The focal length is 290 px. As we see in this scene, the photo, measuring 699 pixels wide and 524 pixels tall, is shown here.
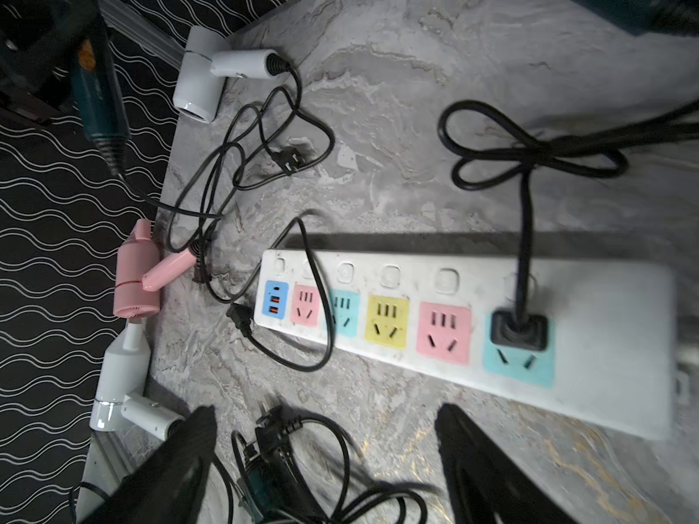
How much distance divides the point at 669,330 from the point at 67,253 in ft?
2.471

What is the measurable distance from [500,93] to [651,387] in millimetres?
197

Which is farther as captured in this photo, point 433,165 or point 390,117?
point 390,117

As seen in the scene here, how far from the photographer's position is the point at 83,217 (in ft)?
1.676

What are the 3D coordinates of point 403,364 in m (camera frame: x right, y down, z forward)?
(0.037, 0.068, 0.213)

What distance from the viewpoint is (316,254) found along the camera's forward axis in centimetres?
27.3

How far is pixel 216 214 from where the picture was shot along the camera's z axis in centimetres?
42.5

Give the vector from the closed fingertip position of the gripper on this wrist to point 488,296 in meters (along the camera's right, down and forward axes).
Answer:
(0.087, -0.030, 0.094)

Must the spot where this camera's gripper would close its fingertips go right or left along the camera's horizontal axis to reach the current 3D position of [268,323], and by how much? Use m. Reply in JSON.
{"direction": "left", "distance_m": 0.082}

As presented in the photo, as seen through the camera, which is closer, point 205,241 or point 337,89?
point 337,89

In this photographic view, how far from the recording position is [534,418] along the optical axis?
0.194m

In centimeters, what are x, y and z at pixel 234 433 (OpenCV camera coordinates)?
(-13.6, 18.7, 33.8)

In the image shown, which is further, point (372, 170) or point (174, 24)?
point (174, 24)

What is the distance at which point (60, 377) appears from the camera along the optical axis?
1.696ft

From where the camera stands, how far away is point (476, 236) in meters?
0.228

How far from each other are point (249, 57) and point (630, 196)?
0.428 m

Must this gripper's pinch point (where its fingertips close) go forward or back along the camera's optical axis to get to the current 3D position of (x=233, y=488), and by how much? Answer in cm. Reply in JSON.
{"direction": "back", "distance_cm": 1.7}

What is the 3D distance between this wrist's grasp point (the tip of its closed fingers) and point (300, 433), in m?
0.227

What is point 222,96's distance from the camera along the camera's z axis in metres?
0.479

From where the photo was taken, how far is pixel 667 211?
0.576 feet

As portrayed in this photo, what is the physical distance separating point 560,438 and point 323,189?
0.267 m

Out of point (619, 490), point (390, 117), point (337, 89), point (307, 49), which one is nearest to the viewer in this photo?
point (619, 490)

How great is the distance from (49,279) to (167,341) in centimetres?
25.6

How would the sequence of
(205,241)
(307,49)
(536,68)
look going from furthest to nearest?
1. (205,241)
2. (307,49)
3. (536,68)

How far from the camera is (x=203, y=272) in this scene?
40.1 cm

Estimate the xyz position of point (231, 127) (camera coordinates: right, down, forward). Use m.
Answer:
(-0.187, -0.196, 0.444)

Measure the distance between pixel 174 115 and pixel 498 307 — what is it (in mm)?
716
